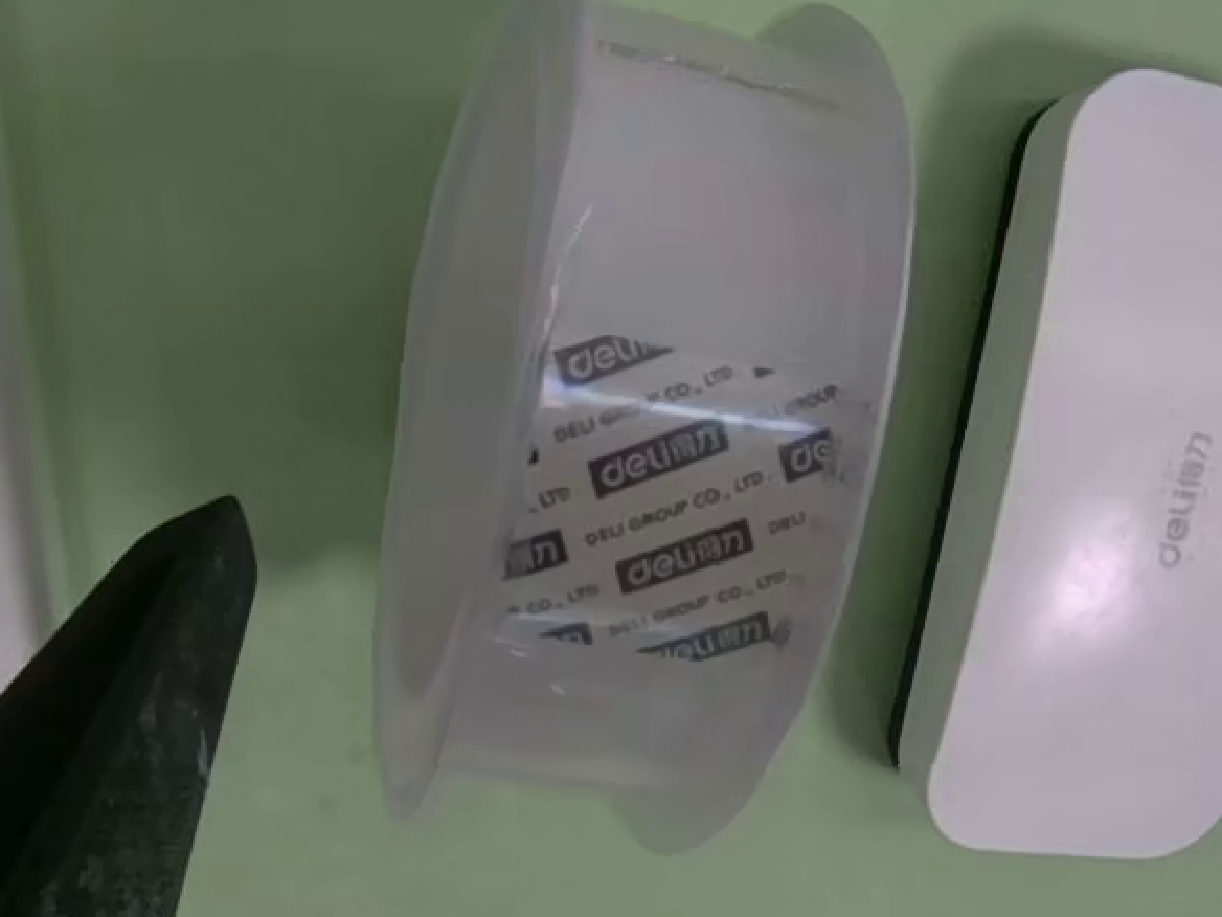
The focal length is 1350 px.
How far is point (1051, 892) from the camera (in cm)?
26.8
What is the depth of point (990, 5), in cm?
22.3
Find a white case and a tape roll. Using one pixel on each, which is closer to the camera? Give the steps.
White case: pixel (1151, 455), depth ≈ 21.5 cm
Tape roll: pixel (630, 455), depth ≈ 12.4 cm
Depths: 12.4 < 21.5
Closer to the camera: tape roll
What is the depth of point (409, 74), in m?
0.205
